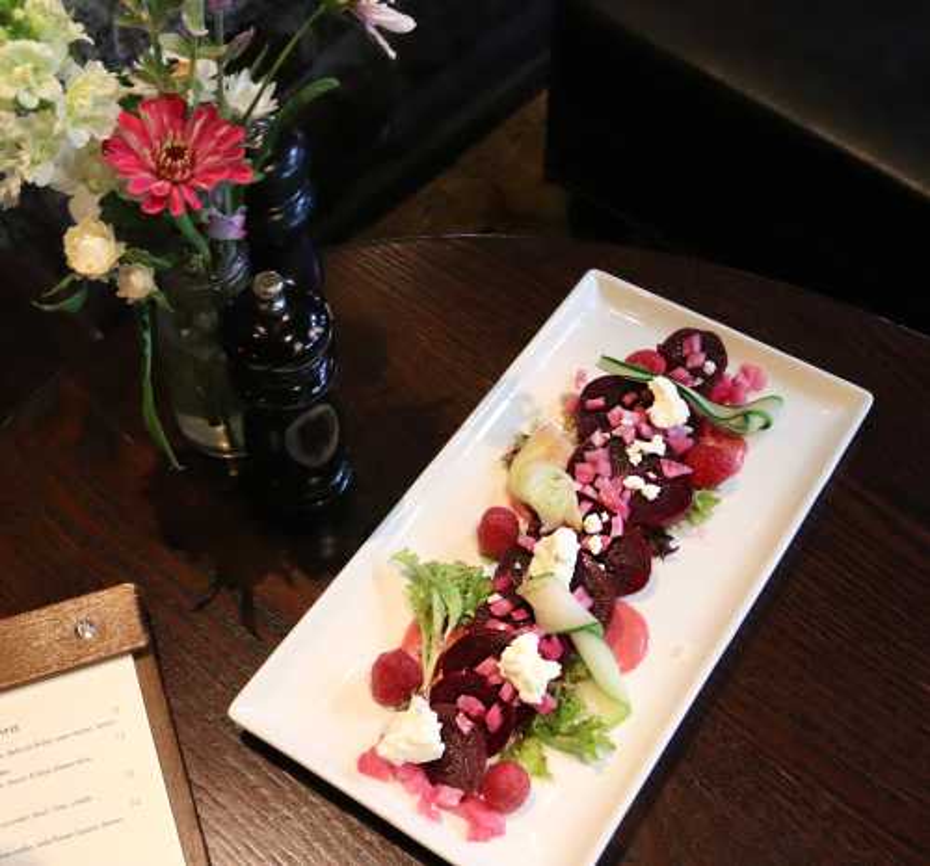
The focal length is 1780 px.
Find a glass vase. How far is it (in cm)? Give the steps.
Pixel: (201, 354)
Edges: (203, 452), (222, 246)
Apparent size = sqrt((222 - 203)^2 + (452 - 246)^2) = 207 px
True size ≈ 9.6 cm
Distance = focal length * true size / apparent size = 1780 * 9.6 / 207 = 82.6 cm
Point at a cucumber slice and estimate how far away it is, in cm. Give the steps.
Pixel: (705, 406)
Edges: (597, 363), (774, 422)
Apparent size = sqrt((774 - 597)^2 + (422 - 363)^2) = 187 px
True size ≈ 9.4 cm
Distance = focal length * true size / apparent size = 1780 * 9.4 / 187 = 89.5 cm
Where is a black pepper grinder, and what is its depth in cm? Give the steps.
Pixel: (287, 396)
Edges: (270, 272), (304, 515)
Apparent size = sqrt((304 - 270)^2 + (515 - 272)^2) = 245 px
True size ≈ 10.9 cm
Distance = focal length * true size / apparent size = 1780 * 10.9 / 245 = 79.2 cm
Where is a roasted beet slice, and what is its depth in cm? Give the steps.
Pixel: (458, 753)
Edges: (452, 705), (465, 792)
Apparent size = sqrt((465 - 452)^2 + (792 - 705)^2) = 88 px
True size ≈ 3.8 cm
Distance = focal length * true size / apparent size = 1780 * 3.8 / 88 = 76.9 cm
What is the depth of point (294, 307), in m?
0.767
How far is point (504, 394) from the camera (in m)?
0.912
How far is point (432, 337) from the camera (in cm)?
94.1
